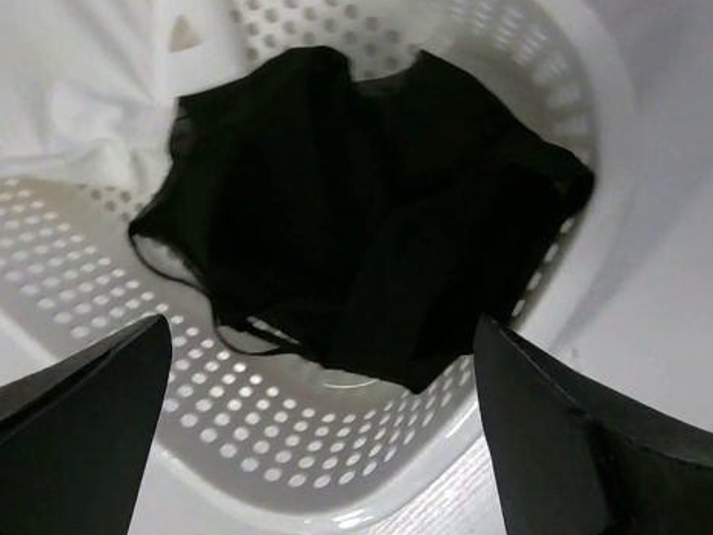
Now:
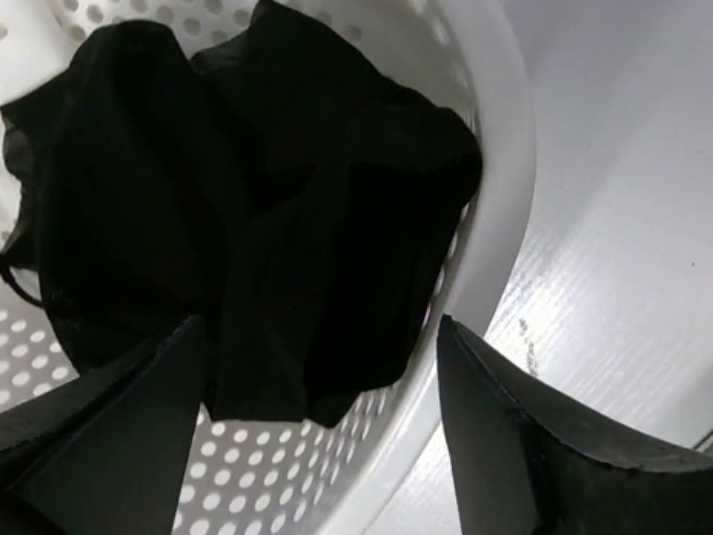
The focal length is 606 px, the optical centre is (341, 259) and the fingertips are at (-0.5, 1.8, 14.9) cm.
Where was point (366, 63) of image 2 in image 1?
[503, 107]
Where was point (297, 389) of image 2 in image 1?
[409, 345]
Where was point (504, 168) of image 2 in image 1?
[608, 196]
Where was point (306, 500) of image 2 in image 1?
[376, 460]
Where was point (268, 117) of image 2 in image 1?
[411, 137]
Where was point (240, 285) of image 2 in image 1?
[380, 254]
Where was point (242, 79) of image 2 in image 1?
[392, 106]
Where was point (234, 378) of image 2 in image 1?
[355, 329]
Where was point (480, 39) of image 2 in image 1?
[608, 95]
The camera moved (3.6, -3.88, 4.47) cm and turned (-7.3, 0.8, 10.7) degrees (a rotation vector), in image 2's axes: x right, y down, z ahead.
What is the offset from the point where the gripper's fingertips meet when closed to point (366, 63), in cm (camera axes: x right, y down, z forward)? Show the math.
Same point in image 1: (503, 107)
Lens distortion: small
Without the rotation = (503, 107) rotated by (7.3, -0.8, -10.7) degrees = (461, -6)
Shift in x = 461 − 366 = 95 px
Pixels from centre = 461 − 341 = 120 px
Depth = (focal length × move right − pixels from centre × move ahead) / shift = (606 × 3.6 − 120 × 4.47) / 95 = (2181.6 − 536.4) / 95 = 1645.2 / 95 = 17.3 cm
Right of the camera = (x − centre x) × depth / focal length = (366 − 341) × 17.3 / 606 = 0.7 cm
Down from the camera = (y − centre y) × depth / focal length = (63 − 259) × 17.3 / 606 = -5.6 cm
Offset = (right, down, depth) − fingertips = (0.7, -5.6, 17.3) − (-0.5, 1.8, 14.9) = (1.2, -7.4, 2.4) cm
Between the fingers? no
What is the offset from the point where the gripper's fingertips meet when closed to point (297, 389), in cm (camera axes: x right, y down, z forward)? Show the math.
Same point in image 1: (409, 345)
Lens distortion: small
Without the rotation = (409, 345) rotated by (7.3, -0.8, -10.7) degrees = (407, 254)
Shift in y = 254 − 389 = -135 px
Pixels from centre = 254 − 259 = -5 px
Depth = (focal length × move down − pixels from centre × move ahead) / shift = (606 × (-3.88) − (-5) × 4.47) / (-135) = (-2351.28 − (-22.35)) / (-135) = -2328.93 / (-135) = 17.3 cm
Right of the camera = (x − centre x) × depth / focal length = (297 − 341) × 17.3 / 606 = -1.3 cm
Down from the camera = (y − centre y) × depth / focal length = (389 − 259) × 17.3 / 606 = 3.7 cm
Offset = (right, down, depth) − fingertips = (-1.3, 3.7, 17.3) − (-0.5, 1.8, 14.9) = (-0.8, 1.9, 2.4) cm
Between the fingers? no
